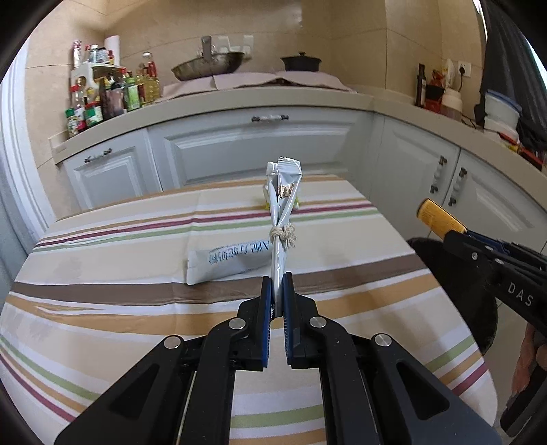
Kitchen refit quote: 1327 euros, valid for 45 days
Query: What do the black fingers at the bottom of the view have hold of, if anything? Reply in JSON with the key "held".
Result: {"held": "shiny silver strip or packet"}
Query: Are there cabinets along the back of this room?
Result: Yes, pale ones with metal handles.
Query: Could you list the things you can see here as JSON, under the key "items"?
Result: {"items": ["striped table covering", "silver packets", "black gripper", "black mechanical arm on the right", "cabinets", "countertop", "rack of bottles and jars", "metal pan", "dark pot", "dark hanging cloth"]}
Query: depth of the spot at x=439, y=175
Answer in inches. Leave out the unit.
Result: 17.6
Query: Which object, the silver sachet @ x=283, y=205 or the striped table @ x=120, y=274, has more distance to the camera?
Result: striped table
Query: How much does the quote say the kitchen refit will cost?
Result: The kitchen refit is quoted at 1327 euros.
